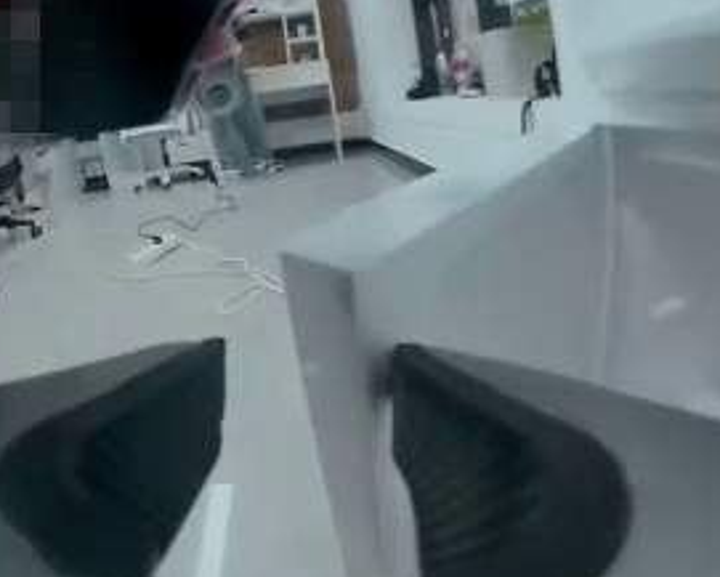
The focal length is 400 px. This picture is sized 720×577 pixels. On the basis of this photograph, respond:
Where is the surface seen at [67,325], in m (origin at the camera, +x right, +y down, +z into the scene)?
(-0.728, 0.140, 0.903)

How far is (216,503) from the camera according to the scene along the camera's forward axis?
494mm

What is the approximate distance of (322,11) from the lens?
8.987ft

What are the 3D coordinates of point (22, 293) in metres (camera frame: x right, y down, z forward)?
(-1.078, 0.095, 1.084)

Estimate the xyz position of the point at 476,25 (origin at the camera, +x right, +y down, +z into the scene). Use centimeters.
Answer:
(59.5, -119.3, 158.6)

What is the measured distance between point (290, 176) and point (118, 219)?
108.4cm

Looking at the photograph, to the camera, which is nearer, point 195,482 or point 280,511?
point 195,482

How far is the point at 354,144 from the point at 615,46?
3305 millimetres

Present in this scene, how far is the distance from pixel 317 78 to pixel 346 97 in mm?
452

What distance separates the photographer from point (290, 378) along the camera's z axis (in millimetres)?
711

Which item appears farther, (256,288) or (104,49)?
(256,288)

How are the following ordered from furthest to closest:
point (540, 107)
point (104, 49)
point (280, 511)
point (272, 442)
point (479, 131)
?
point (479, 131) > point (540, 107) > point (272, 442) > point (280, 511) > point (104, 49)

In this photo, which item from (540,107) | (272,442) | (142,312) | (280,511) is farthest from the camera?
(142,312)

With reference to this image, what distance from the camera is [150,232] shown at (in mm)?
1571

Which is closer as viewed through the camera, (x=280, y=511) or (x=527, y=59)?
(x=280, y=511)

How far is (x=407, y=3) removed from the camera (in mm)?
2068

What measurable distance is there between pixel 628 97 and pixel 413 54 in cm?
242.5

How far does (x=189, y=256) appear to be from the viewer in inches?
50.62

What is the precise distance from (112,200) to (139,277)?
1.629 meters

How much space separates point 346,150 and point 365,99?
45.7 cm

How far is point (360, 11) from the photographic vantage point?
2465 mm

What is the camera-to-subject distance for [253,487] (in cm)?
51.5

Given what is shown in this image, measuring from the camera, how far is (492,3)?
1300mm
